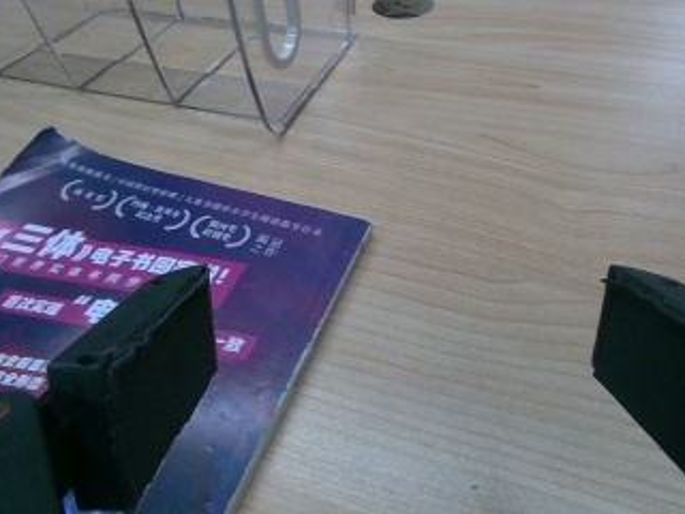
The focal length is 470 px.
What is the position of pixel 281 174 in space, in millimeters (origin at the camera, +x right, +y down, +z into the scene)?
(-32, -44, 248)

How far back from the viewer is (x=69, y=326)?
18.5cm

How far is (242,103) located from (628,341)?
26.7 centimetres

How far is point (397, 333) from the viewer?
0.180 m

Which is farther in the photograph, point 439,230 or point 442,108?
point 442,108

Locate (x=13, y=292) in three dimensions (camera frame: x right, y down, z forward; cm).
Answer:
(-13.7, 1.5, 19.9)

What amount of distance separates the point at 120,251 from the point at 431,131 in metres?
0.170

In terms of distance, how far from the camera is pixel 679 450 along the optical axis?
0.071 meters

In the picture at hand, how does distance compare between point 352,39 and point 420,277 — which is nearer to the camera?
point 420,277

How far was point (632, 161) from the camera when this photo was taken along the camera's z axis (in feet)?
0.750

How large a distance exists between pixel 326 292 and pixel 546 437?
3.69 inches

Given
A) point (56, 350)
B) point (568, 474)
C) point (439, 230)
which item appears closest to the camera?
point (568, 474)

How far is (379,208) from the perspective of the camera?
0.737 feet

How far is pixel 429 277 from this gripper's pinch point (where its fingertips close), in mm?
87

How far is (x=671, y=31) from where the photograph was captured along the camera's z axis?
307 millimetres

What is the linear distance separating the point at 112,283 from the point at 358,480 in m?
0.127

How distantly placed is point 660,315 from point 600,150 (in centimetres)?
19.4

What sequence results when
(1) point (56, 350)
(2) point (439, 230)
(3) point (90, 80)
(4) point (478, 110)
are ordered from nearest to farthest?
(1) point (56, 350) → (2) point (439, 230) → (4) point (478, 110) → (3) point (90, 80)

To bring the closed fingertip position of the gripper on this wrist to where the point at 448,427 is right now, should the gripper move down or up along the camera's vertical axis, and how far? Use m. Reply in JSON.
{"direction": "down", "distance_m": 0.051}

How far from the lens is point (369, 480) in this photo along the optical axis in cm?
14.7

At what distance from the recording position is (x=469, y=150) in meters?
0.245

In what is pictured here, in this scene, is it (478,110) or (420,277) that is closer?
(420,277)

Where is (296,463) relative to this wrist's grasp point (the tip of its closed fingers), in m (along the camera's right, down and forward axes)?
(-0.029, 0.061, 0.041)

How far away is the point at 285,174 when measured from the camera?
9.76 inches

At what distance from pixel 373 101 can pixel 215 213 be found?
0.415ft

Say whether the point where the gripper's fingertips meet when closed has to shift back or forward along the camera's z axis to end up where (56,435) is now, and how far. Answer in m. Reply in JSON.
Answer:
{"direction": "back", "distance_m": 0.051}

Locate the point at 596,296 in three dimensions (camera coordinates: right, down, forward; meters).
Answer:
(0.102, 0.016, 0.182)
